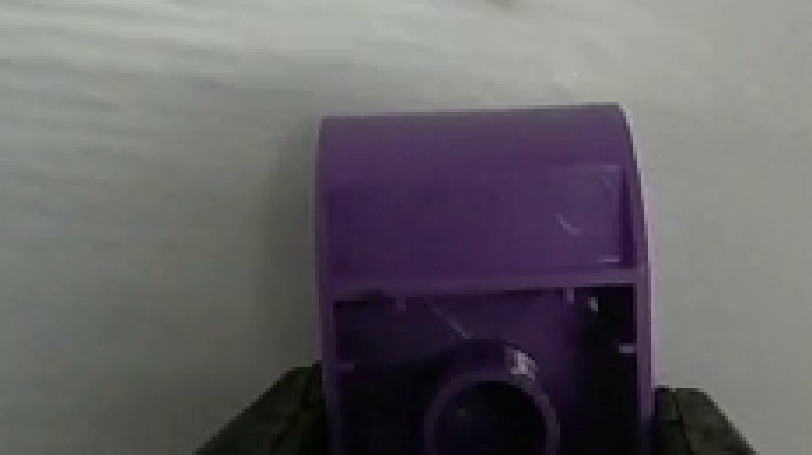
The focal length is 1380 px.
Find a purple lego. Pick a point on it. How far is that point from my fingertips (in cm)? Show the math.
Where the fingertips would meet: at (501, 409), depth ≈ 14.9 cm
Purple lego: at (481, 239), depth ≈ 13.0 cm
Forward = object depth - fingertip depth = 13.0 - 14.9 = -1.9 cm
Right of the fingertips ≈ -0.1 cm
Down from the fingertips ≈ -1.8 cm
Total distance = sqrt(forward^2 + right^2 + down^2) = sqrt((-1.9)^2 + (-0.1)^2 + (-1.8)^2) = 2.6 cm
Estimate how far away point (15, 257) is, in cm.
14.6
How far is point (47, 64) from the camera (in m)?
0.14
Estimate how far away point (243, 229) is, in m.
0.15
